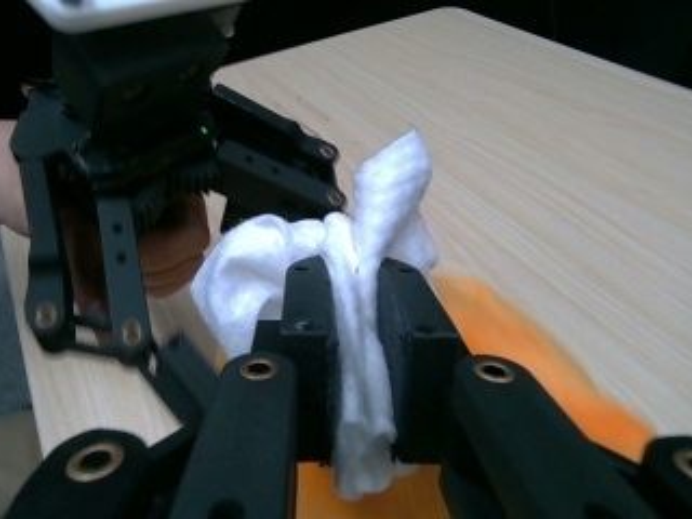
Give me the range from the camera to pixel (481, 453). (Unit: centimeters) about 5.9 centimeters
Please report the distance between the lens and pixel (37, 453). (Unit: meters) about 0.288 meters
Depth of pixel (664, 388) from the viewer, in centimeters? about 24.9 centimeters
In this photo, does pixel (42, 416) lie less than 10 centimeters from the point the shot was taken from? no
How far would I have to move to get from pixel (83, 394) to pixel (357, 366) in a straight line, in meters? about 0.213 meters
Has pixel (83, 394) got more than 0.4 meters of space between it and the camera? no
